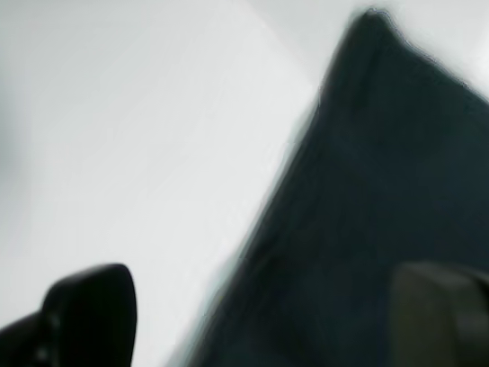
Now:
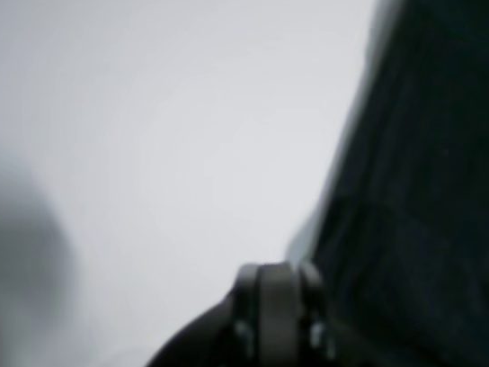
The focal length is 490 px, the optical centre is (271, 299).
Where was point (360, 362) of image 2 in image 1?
on the gripper
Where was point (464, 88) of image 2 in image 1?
out of view
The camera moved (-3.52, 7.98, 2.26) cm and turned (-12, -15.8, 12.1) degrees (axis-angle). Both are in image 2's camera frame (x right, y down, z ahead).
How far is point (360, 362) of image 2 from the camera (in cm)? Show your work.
Same point in image 1: it moves with the camera, so can't triangulate
Depth by eye ≈ 8.6 cm
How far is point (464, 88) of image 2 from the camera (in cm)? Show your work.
Same point in image 1: out of view, so can't triangulate
Depth by eye ≈ 22.2 cm
